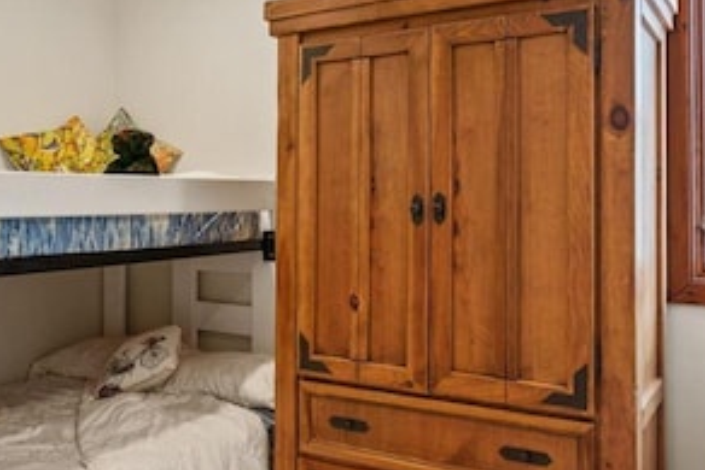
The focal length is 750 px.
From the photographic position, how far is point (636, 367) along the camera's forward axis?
1854 millimetres

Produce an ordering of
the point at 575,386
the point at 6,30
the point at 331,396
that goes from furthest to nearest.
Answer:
the point at 6,30 > the point at 331,396 > the point at 575,386

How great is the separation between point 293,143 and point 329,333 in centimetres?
59

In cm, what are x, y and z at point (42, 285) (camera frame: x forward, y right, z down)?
(322, -135, 21)

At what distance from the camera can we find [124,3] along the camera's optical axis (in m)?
3.50

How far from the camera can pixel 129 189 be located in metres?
2.23

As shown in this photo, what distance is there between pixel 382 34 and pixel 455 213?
0.55 meters

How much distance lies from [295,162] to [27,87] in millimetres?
1542

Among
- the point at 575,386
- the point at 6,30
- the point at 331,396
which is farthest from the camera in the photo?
the point at 6,30

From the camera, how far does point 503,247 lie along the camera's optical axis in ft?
6.53

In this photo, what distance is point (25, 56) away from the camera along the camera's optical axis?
3111mm

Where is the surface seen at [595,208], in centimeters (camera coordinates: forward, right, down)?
(187, 59, -7)

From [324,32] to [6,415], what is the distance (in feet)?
5.54

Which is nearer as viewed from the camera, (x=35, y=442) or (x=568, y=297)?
(x=568, y=297)

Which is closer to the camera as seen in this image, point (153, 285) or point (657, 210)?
point (657, 210)

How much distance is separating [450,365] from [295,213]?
643 mm

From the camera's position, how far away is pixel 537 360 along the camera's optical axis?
6.43 ft

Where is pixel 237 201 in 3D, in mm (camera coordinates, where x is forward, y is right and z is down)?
(2687, -416, -126)

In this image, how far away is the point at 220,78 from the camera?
10.5 feet

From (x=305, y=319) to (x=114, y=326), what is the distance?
1.50 metres

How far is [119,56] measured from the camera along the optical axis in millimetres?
3528

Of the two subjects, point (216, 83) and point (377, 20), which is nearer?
point (377, 20)

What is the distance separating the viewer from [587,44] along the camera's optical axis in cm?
185
